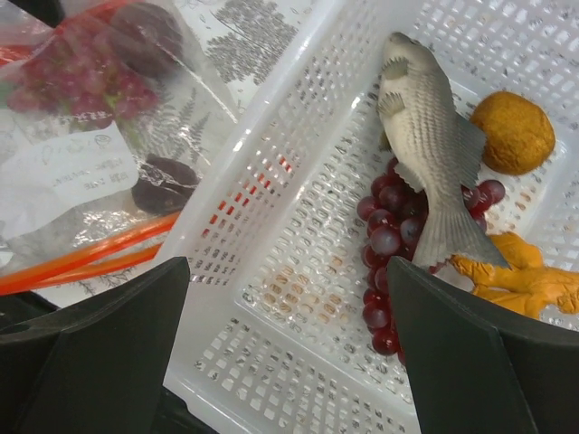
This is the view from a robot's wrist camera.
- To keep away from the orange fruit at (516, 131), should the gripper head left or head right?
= left
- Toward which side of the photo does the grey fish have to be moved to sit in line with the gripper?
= left
